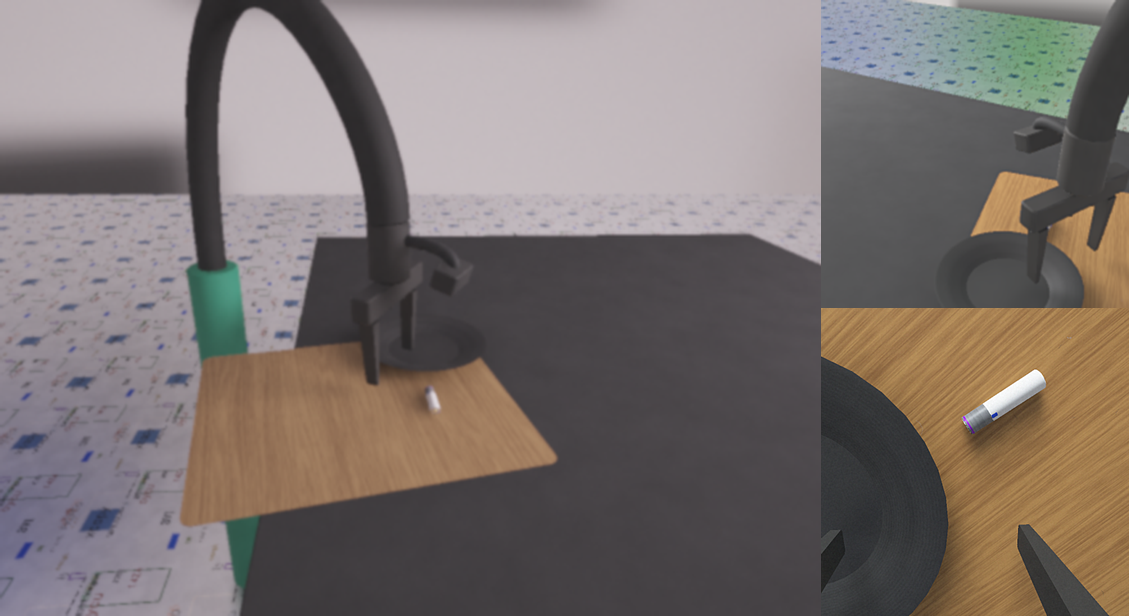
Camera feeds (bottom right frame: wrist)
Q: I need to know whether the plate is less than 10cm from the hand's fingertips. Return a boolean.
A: true
